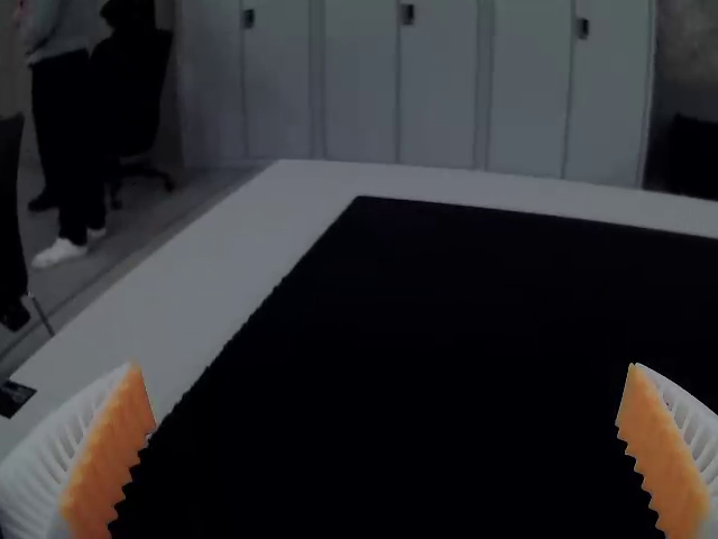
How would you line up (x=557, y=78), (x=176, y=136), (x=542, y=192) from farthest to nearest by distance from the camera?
(x=176, y=136) → (x=557, y=78) → (x=542, y=192)

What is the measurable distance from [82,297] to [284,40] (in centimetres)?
189.0

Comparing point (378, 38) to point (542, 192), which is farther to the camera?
point (378, 38)

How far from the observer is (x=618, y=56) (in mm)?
2929

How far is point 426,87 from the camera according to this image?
3.249 metres

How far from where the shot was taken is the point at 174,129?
3.712m

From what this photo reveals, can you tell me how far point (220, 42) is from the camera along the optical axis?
3359 millimetres

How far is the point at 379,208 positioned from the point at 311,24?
274.3 cm

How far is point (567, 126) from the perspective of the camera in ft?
10.423

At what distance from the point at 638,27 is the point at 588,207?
8.161 ft

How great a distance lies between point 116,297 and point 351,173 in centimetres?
54.3

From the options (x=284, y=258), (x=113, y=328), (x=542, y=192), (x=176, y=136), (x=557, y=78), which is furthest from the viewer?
(x=176, y=136)

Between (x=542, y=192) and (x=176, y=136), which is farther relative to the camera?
(x=176, y=136)

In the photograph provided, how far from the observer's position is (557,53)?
118.37 inches

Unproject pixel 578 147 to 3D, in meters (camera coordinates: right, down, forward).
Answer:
(1.031, -0.733, 3.214)

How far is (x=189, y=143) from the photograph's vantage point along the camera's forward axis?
3720 millimetres

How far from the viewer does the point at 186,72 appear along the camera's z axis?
349.1cm

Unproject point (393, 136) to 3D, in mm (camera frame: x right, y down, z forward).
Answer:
(9, -811, 3419)

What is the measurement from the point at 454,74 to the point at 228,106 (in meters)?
1.392

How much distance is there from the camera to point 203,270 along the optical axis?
27.30 inches

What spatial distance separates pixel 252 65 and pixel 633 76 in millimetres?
2186

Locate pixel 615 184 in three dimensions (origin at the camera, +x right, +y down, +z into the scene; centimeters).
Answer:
(126.3, -54.0, 325.5)

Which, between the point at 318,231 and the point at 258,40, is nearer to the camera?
the point at 318,231
